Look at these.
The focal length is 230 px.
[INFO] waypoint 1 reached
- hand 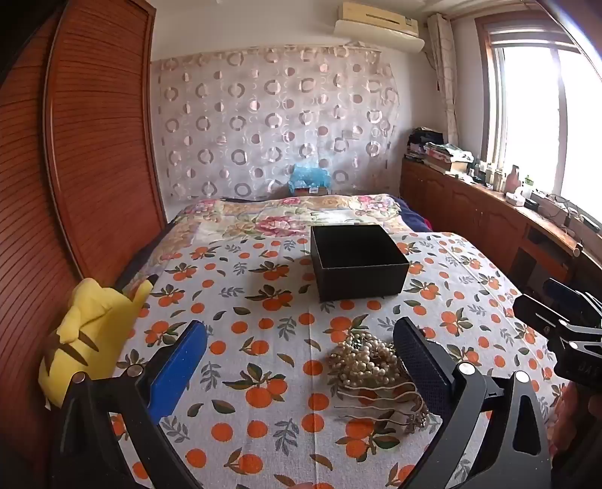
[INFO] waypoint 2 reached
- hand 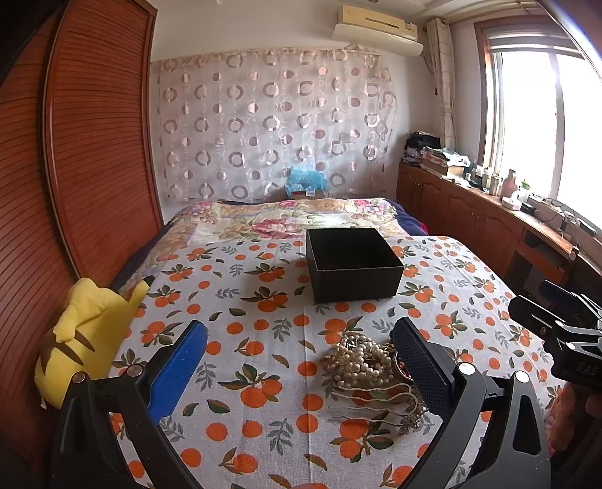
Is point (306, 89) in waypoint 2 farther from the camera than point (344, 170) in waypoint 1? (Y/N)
N
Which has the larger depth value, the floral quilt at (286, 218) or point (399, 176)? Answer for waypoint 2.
point (399, 176)
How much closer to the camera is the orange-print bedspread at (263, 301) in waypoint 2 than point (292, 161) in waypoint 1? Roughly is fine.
1.7 m
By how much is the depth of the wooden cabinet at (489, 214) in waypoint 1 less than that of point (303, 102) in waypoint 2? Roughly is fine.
0.6 m
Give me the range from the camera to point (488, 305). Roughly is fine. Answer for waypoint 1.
0.3 m
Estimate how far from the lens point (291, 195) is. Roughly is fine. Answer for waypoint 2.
2.0 m
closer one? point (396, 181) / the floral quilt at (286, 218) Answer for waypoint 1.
the floral quilt at (286, 218)
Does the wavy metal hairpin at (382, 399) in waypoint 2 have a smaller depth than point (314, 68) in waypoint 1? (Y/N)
Y
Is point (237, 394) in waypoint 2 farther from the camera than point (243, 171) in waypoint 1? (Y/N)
N
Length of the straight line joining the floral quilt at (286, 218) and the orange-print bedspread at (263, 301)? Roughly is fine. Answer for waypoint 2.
1.0 m
